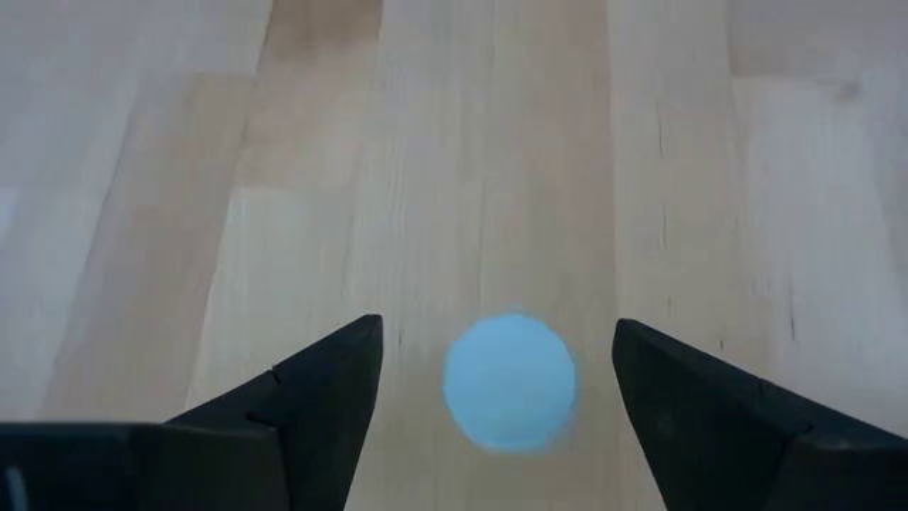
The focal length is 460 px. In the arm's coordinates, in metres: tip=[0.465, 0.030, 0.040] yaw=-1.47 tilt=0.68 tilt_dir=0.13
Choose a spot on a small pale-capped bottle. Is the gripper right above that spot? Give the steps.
Small pale-capped bottle: at (508, 383)
Spot straight below the gripper: (500, 339)
Offset right in the picture ~ 0.000 m
Offset up in the picture ~ -0.011 m
Picture right, in the arm's axes = (cos(yaw), sin(yaw)) = (cos(-1.47), sin(-1.47)) = (0.101, -0.995)
Picture up, in the arm's axes = (-sin(yaw), cos(yaw)) = (0.995, 0.101)
Move = offset right * picture right + offset up * picture up = 0.000 * (0.101, -0.995) + (-0.011) * (0.995, 0.101) = (-0.011, -0.001) m
Goal = tip + move = (0.465, 0.030) + (-0.011, -0.001) = (0.454, 0.029) m
Distance to move = sqrt((-0.011)**2 + (-0.001)**2) = 0.011 m
Lined up (within 0.02 m)? 0.011 < 0.02, so yes
